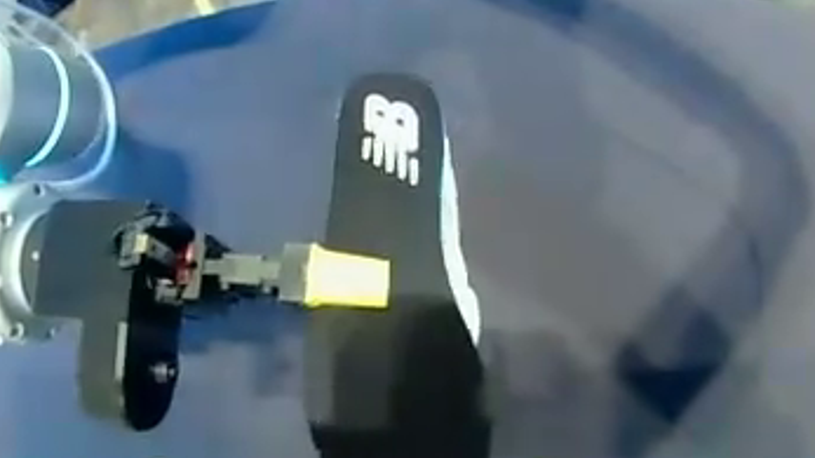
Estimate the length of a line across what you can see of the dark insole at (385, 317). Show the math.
Actual size ≈ 7.0 cm
Edge pixels: (309, 328), (456, 308)
Size in the image = sqrt((456 - 309)^2 + (328 - 308)^2) = 148 px
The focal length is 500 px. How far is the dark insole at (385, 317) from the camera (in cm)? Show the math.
Depth = focal length * actual size / size in the image = 500 * 7.0 / 148 = 23.6 cm
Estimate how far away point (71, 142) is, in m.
0.333
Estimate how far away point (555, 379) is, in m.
0.451
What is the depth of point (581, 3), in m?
0.502
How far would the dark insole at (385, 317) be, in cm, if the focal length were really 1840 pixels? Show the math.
Depth = focal length * actual size / size in the image = 1840 * 7.0 / 148 = 87.0 cm
